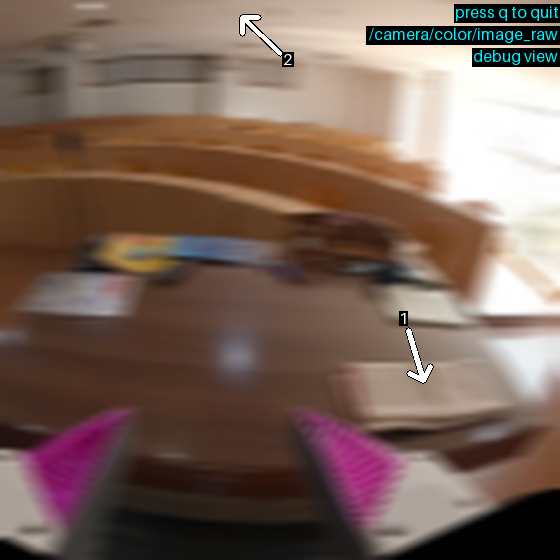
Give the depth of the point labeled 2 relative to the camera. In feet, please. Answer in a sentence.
I'd estimate 9.7 ft.
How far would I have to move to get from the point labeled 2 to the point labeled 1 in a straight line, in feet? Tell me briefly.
Approximately 12.7 ft.
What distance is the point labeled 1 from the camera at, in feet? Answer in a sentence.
The point labeled 1 sits about 2.1 ft away.
